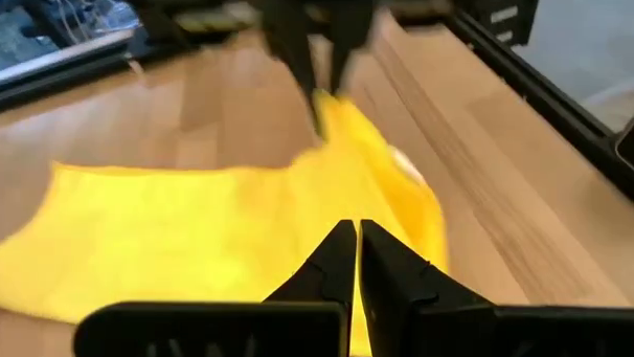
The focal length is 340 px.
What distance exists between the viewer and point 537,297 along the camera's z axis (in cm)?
19.4

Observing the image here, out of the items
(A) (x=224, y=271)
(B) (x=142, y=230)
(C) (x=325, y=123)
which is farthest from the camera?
(B) (x=142, y=230)

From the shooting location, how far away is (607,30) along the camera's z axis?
5.193ft

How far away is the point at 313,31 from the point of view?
0.197 m

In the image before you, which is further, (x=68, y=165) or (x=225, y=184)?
(x=68, y=165)

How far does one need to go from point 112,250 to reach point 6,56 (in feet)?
11.842

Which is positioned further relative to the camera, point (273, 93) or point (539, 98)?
point (273, 93)

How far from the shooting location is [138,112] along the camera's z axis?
43.9 centimetres

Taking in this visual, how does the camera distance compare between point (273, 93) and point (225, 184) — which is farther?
point (273, 93)

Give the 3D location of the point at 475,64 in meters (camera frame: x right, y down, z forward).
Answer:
(0.162, -0.117, 0.341)

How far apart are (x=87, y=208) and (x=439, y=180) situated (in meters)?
0.331

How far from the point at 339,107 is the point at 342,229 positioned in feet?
0.376

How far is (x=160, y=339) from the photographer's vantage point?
3.6cm

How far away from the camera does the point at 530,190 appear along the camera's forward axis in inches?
9.37

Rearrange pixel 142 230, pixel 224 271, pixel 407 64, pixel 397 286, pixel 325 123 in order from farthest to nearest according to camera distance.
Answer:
1. pixel 407 64
2. pixel 142 230
3. pixel 224 271
4. pixel 325 123
5. pixel 397 286

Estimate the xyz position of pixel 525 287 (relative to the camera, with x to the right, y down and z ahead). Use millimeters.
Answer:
(126, 65, 199)

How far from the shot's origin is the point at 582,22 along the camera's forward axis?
1669 millimetres

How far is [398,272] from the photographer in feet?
0.226

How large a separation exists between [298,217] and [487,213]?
0.137 m

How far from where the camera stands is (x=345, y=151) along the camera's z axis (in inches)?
7.54

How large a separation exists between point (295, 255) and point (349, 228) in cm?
15.4

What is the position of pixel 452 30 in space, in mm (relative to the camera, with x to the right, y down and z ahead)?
(159, -173, 391)

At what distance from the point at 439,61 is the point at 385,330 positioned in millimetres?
347
